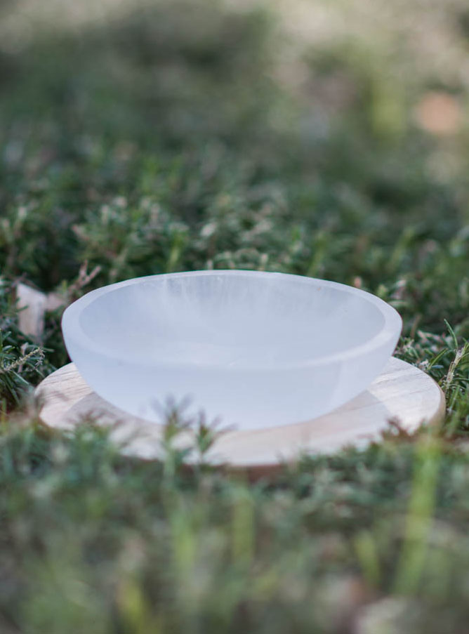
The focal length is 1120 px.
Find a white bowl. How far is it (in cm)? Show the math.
Position in the image: (230, 343)
Endpoints: (67, 343), (393, 346)
Apparent span = sqrt((393 - 67)^2 + (346 - 343)^2) = 326 px
Physical span ≈ 14.4 cm
Depth = focal length * physical span / apparent span = 1120 * 14.4 / 326 = 49.5 cm
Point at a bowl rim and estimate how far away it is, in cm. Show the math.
Position in the image: (339, 356)
Endpoints: (64, 317), (401, 325)
Apparent span = sqrt((401 - 64)^2 + (325 - 317)^2) = 337 px
Physical span ≈ 13.7 cm
Depth = focal length * physical span / apparent span = 1120 * 13.7 / 337 = 45.5 cm
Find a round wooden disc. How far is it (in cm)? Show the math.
Position in the image: (258, 445)
Endpoints: (42, 420), (441, 417)
Apparent span = sqrt((441 - 42)^2 + (420 - 417)^2) = 399 px
Physical span ≈ 16.4 cm
Depth = focal length * physical span / apparent span = 1120 * 16.4 / 399 = 46.0 cm
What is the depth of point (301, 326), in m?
0.514
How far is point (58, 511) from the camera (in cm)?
39.5
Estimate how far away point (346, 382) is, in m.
0.443
